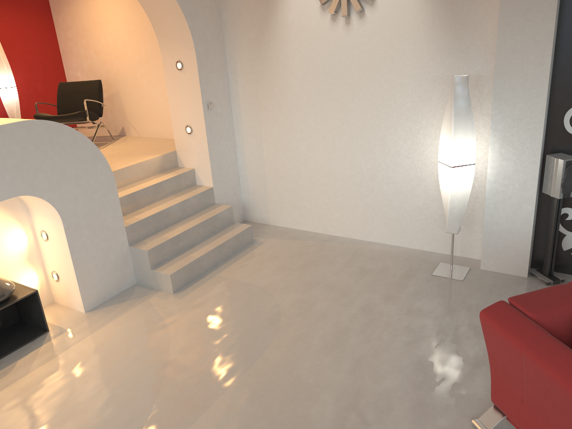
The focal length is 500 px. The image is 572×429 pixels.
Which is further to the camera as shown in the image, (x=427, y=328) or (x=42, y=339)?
(x=42, y=339)

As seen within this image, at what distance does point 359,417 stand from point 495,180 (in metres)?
2.42

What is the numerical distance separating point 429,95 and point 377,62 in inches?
23.0

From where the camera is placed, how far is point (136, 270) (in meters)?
4.82

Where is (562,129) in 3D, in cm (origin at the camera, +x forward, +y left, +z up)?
(407, -227, 70)

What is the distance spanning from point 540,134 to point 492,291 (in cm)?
136

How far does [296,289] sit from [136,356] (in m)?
1.51

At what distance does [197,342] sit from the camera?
3.87 metres

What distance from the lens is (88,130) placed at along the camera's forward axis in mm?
7348

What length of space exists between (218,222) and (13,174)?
221 centimetres

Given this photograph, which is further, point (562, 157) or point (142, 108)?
point (142, 108)

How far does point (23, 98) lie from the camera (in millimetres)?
6718

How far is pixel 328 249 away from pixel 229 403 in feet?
7.81

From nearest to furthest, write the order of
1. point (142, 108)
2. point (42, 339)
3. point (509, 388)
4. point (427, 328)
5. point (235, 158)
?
1. point (509, 388)
2. point (427, 328)
3. point (42, 339)
4. point (235, 158)
5. point (142, 108)

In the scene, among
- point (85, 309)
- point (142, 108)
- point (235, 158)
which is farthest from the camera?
point (142, 108)

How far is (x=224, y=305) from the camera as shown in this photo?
4372 millimetres

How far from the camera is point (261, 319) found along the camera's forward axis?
4.11 metres

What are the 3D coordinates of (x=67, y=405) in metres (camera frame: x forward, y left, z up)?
(3.30, 1.46, -1.28)

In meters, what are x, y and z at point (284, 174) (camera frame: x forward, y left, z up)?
(5.71, 0.02, 0.47)

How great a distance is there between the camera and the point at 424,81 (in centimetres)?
453

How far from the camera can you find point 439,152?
4.29 metres

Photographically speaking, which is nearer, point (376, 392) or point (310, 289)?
point (376, 392)

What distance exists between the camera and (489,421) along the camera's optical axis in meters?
2.83
